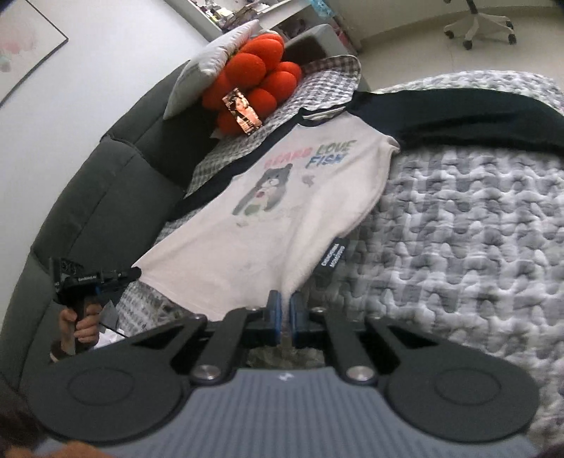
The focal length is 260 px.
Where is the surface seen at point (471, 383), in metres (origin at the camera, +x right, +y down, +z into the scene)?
(0.044, 0.035, 0.042)

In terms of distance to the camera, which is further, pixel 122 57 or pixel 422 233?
pixel 122 57

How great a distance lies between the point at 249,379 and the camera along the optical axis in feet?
0.177

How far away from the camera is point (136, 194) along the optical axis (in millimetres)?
839

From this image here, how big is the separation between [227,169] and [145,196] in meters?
0.377

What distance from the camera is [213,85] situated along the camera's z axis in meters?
0.755

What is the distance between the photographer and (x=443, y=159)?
0.844ft

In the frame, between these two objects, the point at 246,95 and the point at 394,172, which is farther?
the point at 246,95

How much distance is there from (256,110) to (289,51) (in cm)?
33.5

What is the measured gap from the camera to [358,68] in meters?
0.747

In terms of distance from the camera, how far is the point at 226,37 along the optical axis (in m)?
0.724

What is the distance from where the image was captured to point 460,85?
0.297m

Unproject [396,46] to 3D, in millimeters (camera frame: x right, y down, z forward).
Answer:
(872, -1461, 1513)

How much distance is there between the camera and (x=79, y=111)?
87.9 centimetres

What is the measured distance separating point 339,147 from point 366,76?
1514mm

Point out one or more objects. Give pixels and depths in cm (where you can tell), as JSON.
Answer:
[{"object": "dark padded headboard", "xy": [88, 197], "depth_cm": 76.1}, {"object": "dark side label", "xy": [333, 257]}, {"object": "orange knotted cushion", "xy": [254, 78], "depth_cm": 72.6}, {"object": "picture card", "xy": [243, 111], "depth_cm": 76.2}, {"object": "grey pillow", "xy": [212, 63], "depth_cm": 68.2}]

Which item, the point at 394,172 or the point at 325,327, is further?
the point at 394,172

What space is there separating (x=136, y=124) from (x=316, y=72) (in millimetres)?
761
